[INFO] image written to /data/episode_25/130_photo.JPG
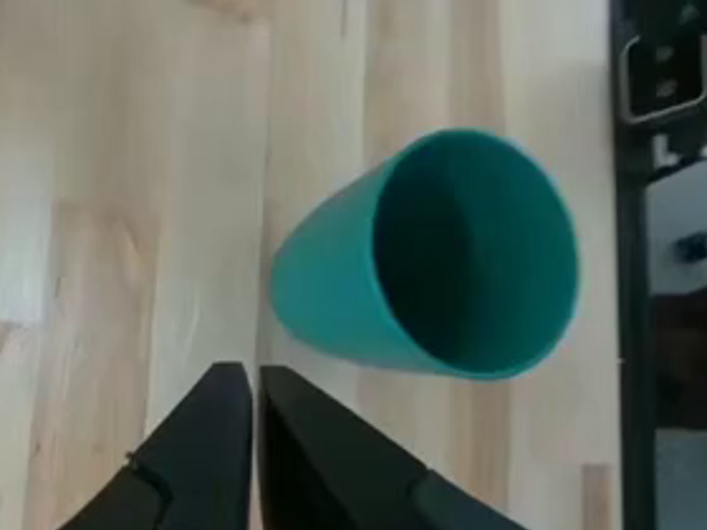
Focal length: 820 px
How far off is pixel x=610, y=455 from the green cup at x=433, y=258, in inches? 6
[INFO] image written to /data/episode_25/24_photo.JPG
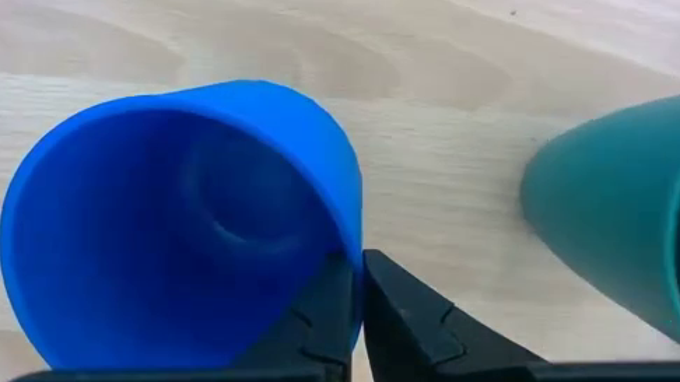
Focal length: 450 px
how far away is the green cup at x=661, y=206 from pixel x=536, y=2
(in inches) 5
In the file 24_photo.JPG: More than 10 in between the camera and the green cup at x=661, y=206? Nope.
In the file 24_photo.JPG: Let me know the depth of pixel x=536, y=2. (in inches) 8
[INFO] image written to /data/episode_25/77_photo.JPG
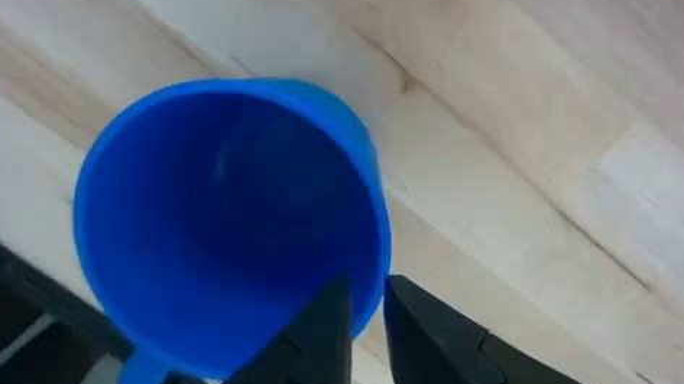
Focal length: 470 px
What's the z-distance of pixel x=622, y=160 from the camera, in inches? 8
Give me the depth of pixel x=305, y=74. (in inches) 8
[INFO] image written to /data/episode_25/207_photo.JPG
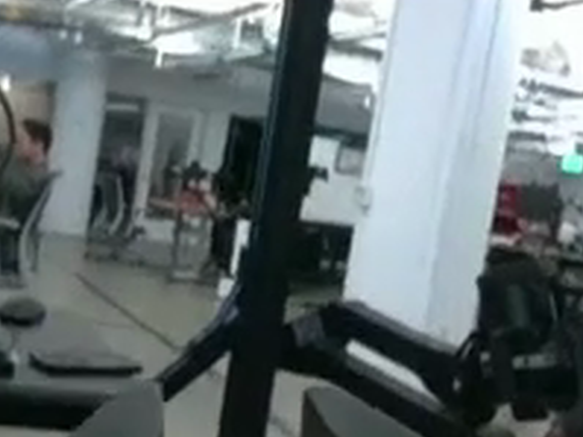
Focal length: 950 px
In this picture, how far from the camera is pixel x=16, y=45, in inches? 224
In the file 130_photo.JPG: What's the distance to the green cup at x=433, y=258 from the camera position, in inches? 13
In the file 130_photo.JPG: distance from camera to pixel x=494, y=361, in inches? 11
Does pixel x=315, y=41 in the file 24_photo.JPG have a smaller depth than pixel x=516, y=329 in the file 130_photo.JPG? Yep.
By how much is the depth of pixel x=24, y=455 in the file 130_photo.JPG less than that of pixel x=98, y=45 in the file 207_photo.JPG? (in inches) 216
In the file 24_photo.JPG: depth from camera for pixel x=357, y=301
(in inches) 4
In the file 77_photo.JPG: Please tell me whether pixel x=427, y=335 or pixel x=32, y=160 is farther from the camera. pixel x=32, y=160
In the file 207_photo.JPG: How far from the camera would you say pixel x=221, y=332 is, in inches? 36
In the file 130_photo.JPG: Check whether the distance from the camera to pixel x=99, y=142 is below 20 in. Yep.
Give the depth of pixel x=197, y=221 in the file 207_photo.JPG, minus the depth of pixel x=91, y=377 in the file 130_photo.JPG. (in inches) 219
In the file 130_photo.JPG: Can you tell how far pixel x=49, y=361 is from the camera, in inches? 12
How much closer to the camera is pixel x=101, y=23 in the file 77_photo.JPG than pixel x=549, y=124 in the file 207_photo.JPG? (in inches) 236
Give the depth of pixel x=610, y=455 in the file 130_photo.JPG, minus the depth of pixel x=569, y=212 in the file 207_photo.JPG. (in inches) -226
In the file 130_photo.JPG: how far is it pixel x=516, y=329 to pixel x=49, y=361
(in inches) 7
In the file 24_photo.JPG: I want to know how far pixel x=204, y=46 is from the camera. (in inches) 8
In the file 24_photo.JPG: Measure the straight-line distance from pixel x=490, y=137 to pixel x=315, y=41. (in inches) 3
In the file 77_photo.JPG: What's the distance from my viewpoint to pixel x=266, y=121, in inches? 8
